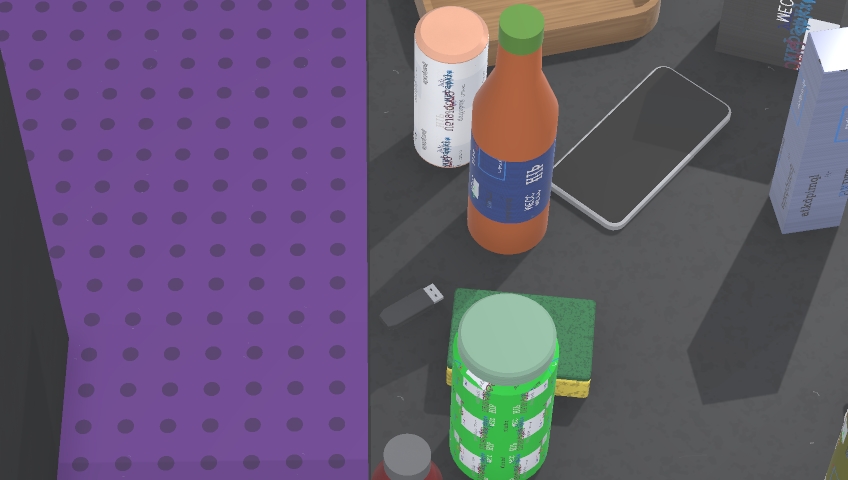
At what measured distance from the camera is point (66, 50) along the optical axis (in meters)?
2.737

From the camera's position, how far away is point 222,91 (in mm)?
2703

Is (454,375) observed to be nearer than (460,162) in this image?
Yes

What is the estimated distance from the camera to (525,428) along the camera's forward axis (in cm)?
143.3

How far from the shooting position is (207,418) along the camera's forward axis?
2441 mm

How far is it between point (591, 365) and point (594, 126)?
0.234 meters

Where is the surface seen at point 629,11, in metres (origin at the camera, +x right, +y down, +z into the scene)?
(0.161, -0.179, 1.702)

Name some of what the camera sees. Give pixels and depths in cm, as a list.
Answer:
- box (815,139): 152.6 cm
- bottle (513,140): 149.4 cm

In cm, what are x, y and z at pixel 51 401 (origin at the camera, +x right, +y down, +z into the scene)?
(-40.4, 17.5, 236.2)

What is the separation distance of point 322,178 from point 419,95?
3.416ft

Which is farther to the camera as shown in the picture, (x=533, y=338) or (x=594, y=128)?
(x=594, y=128)

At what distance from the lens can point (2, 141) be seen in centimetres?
207.3

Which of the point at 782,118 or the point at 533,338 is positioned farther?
the point at 782,118

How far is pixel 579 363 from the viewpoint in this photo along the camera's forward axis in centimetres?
152.2

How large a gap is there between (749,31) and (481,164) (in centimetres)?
28.4

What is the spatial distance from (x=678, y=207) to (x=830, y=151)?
140mm

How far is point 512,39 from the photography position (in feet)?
4.689

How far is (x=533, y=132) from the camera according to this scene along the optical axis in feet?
4.898
